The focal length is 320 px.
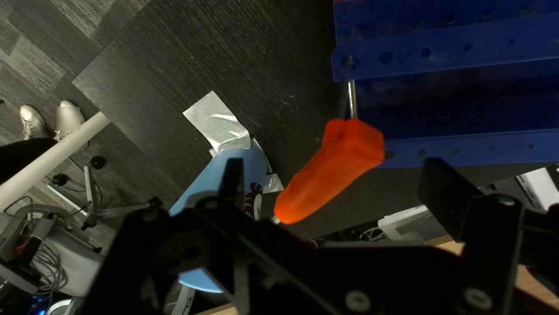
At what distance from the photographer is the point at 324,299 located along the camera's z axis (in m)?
0.069

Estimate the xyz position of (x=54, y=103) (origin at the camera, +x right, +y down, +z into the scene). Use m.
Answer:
(-1.313, -0.320, 1.860)

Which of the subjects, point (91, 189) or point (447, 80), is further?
point (91, 189)

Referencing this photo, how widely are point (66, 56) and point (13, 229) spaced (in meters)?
0.910

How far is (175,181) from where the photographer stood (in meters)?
0.445

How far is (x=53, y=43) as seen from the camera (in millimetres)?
1632

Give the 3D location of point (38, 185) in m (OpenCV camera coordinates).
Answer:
(-1.684, 0.187, 2.222)

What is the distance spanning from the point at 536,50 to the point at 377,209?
0.239 m

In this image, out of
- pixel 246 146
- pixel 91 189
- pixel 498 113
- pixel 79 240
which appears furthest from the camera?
pixel 91 189

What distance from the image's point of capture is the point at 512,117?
0.228 m

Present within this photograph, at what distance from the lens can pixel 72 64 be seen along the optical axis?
168.2cm

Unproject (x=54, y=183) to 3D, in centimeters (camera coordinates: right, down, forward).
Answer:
(-153.1, 16.5, 216.8)

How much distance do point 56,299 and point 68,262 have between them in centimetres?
126.9

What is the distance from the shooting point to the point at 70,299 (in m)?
2.540

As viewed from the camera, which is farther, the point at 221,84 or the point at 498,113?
the point at 221,84

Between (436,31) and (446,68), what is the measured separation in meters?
0.022

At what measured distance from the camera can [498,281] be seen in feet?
0.235

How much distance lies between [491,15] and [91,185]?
2283 mm

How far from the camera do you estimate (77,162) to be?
6.935 ft

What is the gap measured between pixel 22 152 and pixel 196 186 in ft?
6.011

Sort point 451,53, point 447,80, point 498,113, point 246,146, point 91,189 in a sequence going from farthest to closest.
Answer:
point 91,189
point 246,146
point 447,80
point 498,113
point 451,53

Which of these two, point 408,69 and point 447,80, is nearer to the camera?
point 408,69

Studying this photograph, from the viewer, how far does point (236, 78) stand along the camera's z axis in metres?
0.339
